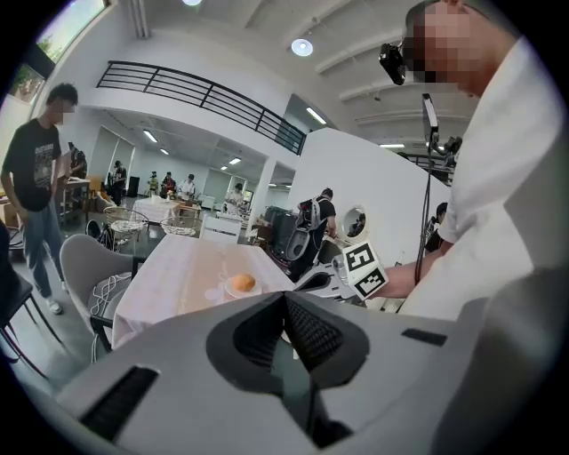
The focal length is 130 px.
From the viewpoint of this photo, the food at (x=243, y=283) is 0.48 metres away.
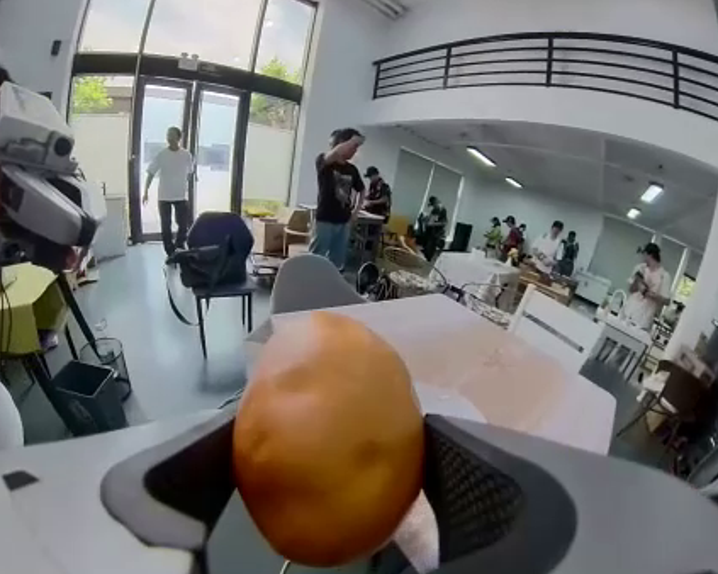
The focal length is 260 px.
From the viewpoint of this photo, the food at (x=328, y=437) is 0.08 metres away.
